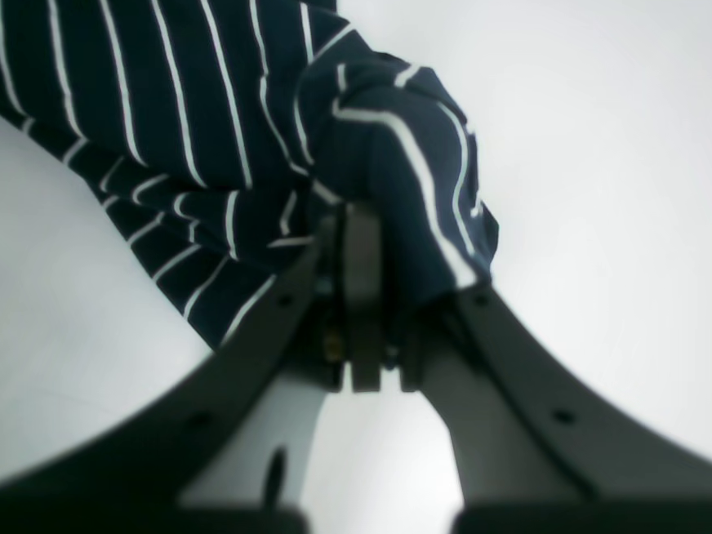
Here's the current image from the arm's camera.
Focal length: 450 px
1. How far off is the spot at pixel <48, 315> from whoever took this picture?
It's 24.7 cm away.
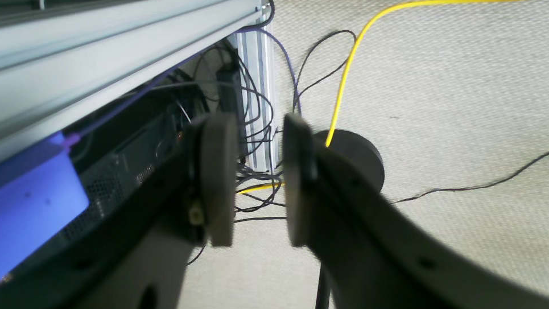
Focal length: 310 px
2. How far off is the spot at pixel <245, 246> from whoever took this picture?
It's 97.1 cm away.
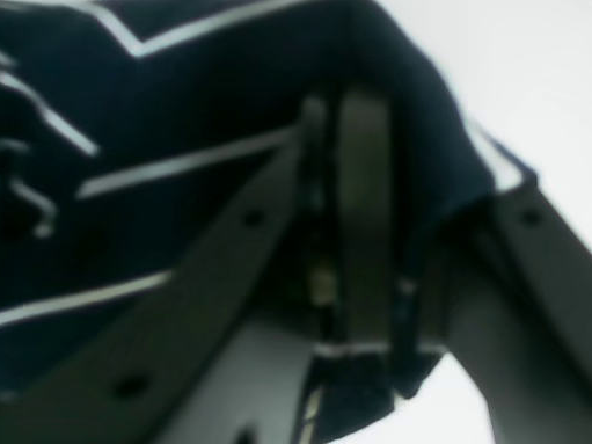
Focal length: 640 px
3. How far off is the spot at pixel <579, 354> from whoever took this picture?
It's 6.0 cm away.
